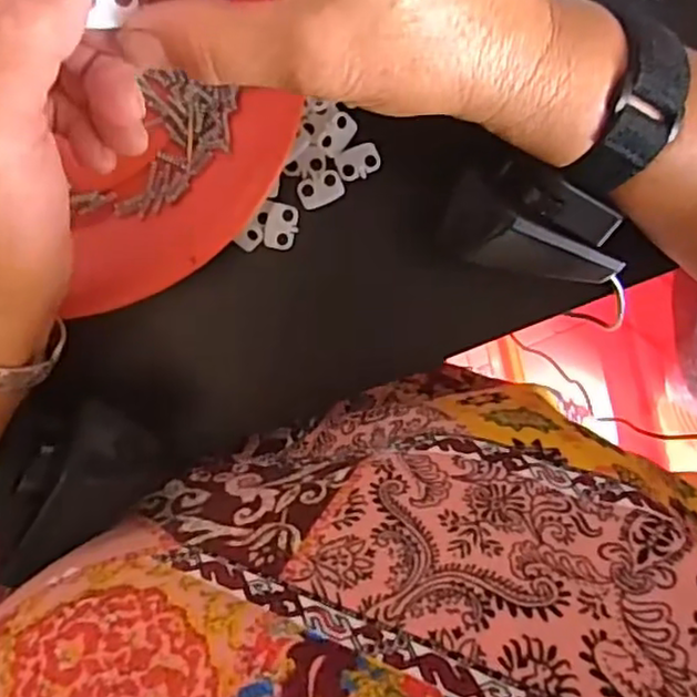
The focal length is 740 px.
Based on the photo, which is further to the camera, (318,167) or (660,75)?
(318,167)

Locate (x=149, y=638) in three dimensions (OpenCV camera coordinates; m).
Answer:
(-0.054, 0.080, 0.217)

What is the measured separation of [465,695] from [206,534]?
0.320ft

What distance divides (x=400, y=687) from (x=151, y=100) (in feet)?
0.746

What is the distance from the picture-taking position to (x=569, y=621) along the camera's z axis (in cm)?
19.6

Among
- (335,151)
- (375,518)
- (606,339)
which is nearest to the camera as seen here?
(375,518)

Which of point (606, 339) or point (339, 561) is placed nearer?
point (339, 561)

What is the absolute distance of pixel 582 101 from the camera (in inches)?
8.57

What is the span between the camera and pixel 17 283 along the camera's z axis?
202 mm

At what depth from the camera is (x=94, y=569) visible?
240mm

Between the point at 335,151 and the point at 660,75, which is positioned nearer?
the point at 660,75

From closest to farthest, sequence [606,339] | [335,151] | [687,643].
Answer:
[687,643]
[335,151]
[606,339]

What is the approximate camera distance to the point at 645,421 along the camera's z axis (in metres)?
0.648

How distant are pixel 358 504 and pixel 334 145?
0.147 m

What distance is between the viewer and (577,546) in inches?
8.56

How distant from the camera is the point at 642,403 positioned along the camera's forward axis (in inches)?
25.40

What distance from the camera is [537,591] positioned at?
20.5cm

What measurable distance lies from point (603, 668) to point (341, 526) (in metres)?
0.088

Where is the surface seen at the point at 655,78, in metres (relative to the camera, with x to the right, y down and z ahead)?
(0.096, -0.084, 0.217)

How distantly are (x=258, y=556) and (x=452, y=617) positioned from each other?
0.206ft

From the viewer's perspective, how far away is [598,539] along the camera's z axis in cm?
21.7

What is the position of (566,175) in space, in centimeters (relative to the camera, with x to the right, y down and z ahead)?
(7.4, -5.8, 23.9)

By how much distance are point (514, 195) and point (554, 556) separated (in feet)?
0.393
